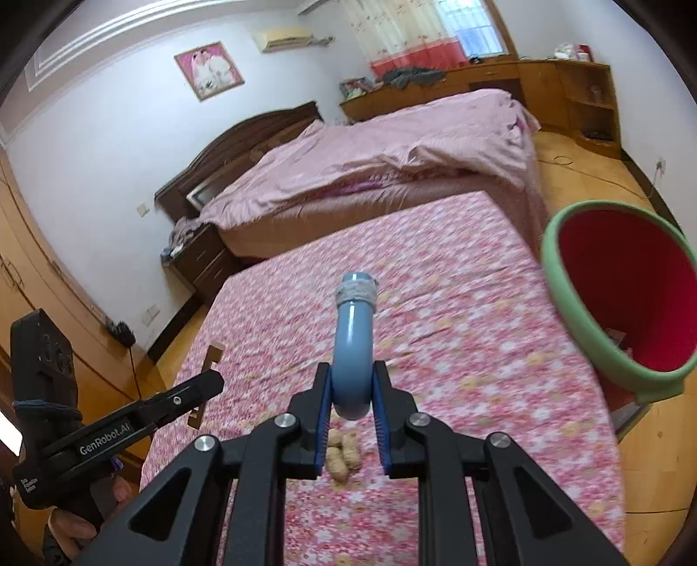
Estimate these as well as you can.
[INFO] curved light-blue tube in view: yes
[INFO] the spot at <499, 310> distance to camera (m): 0.22
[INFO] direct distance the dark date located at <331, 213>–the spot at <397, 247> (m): not in view
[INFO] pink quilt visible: yes
